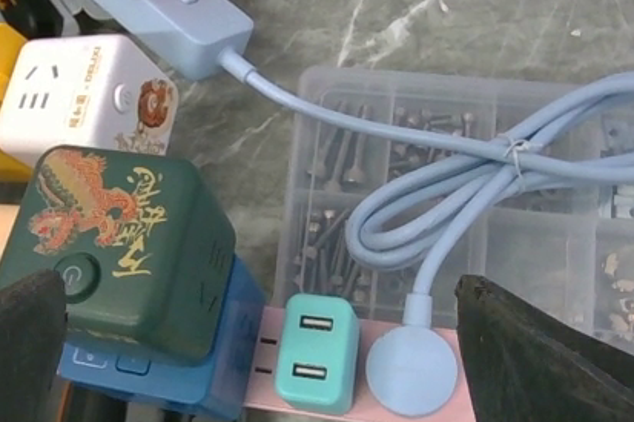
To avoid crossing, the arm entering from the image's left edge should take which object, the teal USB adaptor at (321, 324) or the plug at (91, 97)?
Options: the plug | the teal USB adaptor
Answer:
the plug
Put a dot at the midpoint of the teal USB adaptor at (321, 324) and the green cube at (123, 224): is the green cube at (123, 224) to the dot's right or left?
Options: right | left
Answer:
left
